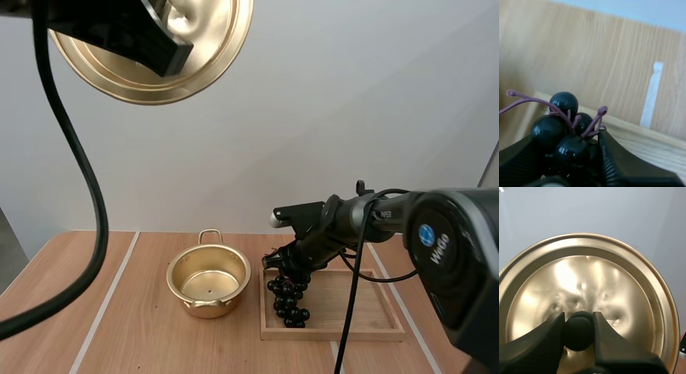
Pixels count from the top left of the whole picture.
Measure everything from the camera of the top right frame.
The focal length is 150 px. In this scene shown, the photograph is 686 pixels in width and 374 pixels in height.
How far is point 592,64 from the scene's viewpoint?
0.20 metres

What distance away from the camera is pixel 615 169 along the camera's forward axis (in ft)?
0.20

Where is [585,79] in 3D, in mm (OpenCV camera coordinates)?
(-9, -19, 198)

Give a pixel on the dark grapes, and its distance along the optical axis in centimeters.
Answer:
[565,102], 11.1 centimeters

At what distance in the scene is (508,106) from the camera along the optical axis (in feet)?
0.62

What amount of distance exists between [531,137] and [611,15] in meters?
0.20

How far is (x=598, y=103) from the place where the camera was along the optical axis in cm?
18.8

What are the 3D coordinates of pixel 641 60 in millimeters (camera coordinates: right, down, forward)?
(65, -44, 203)

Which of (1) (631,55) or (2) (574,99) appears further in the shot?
(1) (631,55)

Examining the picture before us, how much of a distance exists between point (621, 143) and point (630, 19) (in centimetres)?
17.5

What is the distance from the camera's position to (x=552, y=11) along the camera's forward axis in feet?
0.75

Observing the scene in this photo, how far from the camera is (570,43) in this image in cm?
21.3

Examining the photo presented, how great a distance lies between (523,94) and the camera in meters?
0.19

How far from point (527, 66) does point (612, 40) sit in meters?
0.12

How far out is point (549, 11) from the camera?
0.754 ft

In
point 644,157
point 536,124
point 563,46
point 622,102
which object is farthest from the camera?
point 563,46

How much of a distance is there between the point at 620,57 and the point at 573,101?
0.388ft

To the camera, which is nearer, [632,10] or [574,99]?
[574,99]
